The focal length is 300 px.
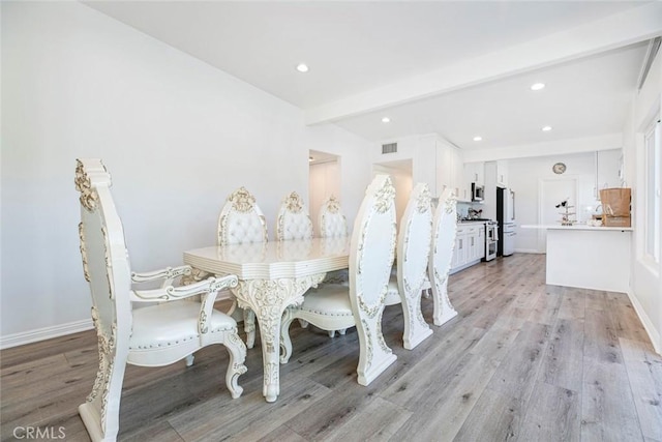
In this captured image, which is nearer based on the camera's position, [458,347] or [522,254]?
[458,347]

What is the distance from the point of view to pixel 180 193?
3084mm

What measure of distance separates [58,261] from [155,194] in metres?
0.91

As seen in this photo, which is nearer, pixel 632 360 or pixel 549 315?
pixel 632 360

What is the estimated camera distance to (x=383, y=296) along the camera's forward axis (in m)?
1.91

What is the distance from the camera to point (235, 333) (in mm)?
1562

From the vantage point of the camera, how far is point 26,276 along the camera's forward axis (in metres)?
2.26

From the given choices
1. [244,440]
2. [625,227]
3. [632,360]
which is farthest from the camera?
[625,227]

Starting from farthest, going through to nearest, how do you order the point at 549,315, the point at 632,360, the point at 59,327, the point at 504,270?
the point at 504,270
the point at 549,315
the point at 59,327
the point at 632,360

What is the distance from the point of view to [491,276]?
4.88 m

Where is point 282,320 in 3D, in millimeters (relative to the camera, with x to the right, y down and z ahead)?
(-309, 638, 1924)

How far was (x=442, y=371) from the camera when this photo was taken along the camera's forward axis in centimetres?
188

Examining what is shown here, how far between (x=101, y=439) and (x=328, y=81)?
356 cm

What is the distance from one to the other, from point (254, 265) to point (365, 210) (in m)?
0.66

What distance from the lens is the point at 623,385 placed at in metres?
1.72

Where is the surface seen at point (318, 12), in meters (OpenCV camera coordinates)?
(-0.10, -1.66, 2.40)

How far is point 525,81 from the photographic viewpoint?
10.9 feet

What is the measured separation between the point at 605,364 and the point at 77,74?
4.45m

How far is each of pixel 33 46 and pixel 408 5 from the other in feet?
9.38

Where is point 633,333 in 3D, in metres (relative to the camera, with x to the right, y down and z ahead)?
(2.49, 0.93, 2.47)

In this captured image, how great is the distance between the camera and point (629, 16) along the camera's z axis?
2.24 metres

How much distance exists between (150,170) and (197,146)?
0.56 meters

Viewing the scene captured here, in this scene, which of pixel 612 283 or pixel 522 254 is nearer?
pixel 612 283
